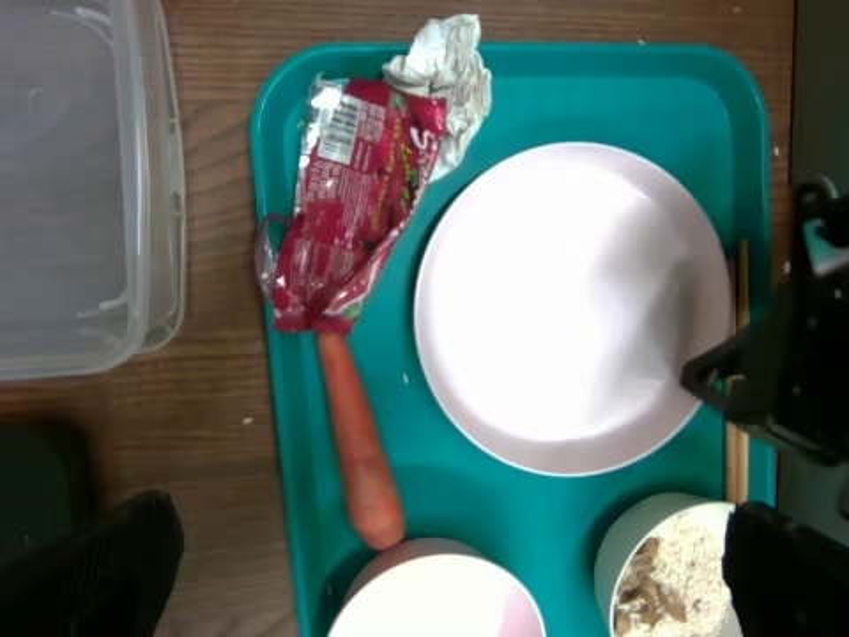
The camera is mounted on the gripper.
[request] are your jaws left of the orange carrot stick seen at (361, 452)? (Y/N)
[reply] N
[request] The orange carrot stick seen at (361, 452) won't move. To reach it, does the crumpled napkin seen at (444, 53) go up or down in the image?
[reply] Down
[request] What sideways direction in this view does the red wrapper seen at (351, 195) need to be moved for it to be in line with the gripper?
[reply] Right
[request] Using the red wrapper seen at (351, 195) as the anchor, which vertical direction in the image is the orange carrot stick seen at (361, 452)? Answer up or down.
[reply] Down
